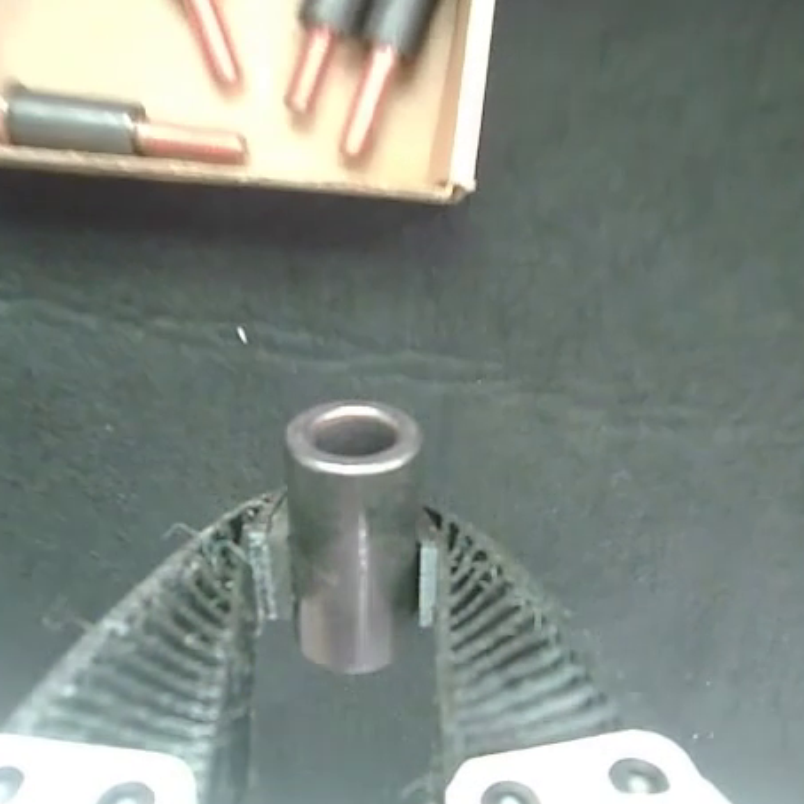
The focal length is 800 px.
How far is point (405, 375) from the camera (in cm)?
26.4
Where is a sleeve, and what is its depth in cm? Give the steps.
Location: (357, 542)
Edge pixels: (353, 402), (353, 673)
Span in pixels = 673 − 402 = 271 px
Real span ≈ 4.2 cm
Distance = focal length × real span / span in pixels = 800 × 4.2 / 271 = 12.4 cm
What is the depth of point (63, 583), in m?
0.279
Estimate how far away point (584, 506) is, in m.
0.265
